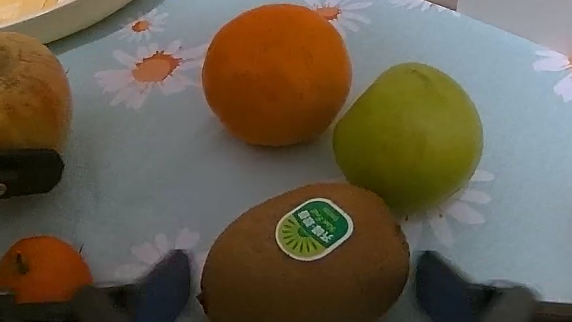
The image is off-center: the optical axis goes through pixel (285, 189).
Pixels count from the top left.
Operator: camera frame is x forward, y left, z up. where is the kiwi, in cm?
Robot: 13.0, -0.4, -3.3
Operator: Camera-frame coordinates of the green apple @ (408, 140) (x forward, y left, z up), in cm?
Robot: 15.4, -3.5, 0.1
